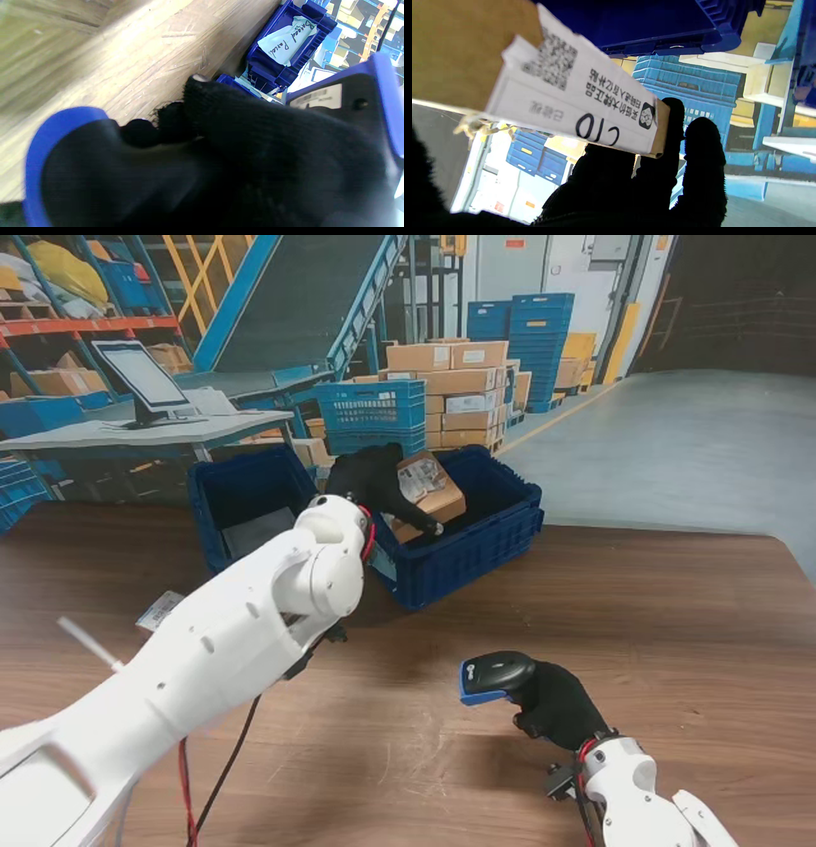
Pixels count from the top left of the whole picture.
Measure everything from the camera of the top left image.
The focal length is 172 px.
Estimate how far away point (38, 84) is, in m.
0.09
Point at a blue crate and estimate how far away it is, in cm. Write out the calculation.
Pixel: (263, 75)
Edges: (263, 28), (307, 61)
Size in pixels = √((307 − 263)² + (61 − 28)²) = 55 px
Physical size ≈ 13.3 cm
Distance from the camera = focal length × physical size / size in pixels = 172 × 13.3 / 55 = 41.6 cm
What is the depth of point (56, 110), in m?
0.11
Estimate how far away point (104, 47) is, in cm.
10.9
